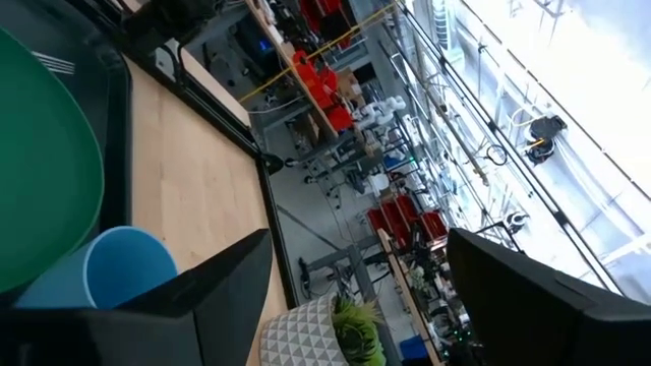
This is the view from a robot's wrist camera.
### which way does the cup @ column 122, row 270 move in the image to get to the plate @ column 42, row 173, up or down? Return JSON.
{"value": "up"}

### Is the plate @ column 42, row 173 positioned on the left of my jaws? Return JSON.
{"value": true}

### Is it true that advancing the gripper 0.19 meters would make its fingertips overshoot the cup @ column 122, row 270? Return JSON.
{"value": true}

### Moving the gripper 0.08 meters ahead, are its fingertips left short of the plate @ column 42, row 173? Return JSON.
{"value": true}

